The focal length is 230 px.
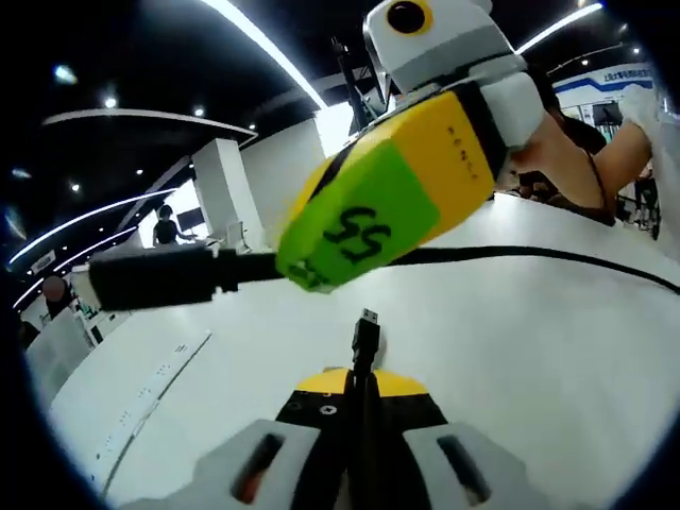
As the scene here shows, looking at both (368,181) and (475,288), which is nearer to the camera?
(368,181)

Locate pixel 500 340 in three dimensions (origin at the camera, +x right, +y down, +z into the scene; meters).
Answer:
(0.092, 0.051, 0.114)

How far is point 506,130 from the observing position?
2.64 inches

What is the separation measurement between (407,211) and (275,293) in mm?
265

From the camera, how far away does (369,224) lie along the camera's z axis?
0.07 meters

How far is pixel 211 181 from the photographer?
328.9 cm

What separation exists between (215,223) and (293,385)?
4.47 meters

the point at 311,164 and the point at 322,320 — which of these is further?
the point at 311,164

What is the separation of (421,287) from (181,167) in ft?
19.18

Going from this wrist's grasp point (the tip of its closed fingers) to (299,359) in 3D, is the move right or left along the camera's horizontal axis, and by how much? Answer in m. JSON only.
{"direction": "left", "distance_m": 0.042}

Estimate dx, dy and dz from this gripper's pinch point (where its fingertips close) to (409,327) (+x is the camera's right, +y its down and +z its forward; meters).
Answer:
(0.042, -0.001, 0.035)

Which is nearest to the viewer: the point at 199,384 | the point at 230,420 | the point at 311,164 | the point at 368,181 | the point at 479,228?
the point at 368,181

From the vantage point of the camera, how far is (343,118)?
3989mm

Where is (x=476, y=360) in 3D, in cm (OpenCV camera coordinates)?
(7.1, 5.9, 10.9)

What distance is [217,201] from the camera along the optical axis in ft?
11.27

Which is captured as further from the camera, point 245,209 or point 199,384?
point 245,209

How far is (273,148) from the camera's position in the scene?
14.329ft

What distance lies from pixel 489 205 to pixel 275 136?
16.891 feet

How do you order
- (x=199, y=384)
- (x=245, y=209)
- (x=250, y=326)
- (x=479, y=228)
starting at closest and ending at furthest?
(x=199, y=384) < (x=250, y=326) < (x=479, y=228) < (x=245, y=209)

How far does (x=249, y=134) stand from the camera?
3930 millimetres

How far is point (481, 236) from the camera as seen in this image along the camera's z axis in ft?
0.91

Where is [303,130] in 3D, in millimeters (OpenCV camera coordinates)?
(-1160, -2839, 4165)

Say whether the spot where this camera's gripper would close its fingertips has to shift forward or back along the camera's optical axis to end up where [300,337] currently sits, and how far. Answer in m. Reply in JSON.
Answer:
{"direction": "forward", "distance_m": 0.060}

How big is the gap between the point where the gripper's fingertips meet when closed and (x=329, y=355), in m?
0.04

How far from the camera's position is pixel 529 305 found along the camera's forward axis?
129 mm

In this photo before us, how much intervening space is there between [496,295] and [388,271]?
0.13m

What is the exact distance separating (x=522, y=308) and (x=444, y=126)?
0.457 ft
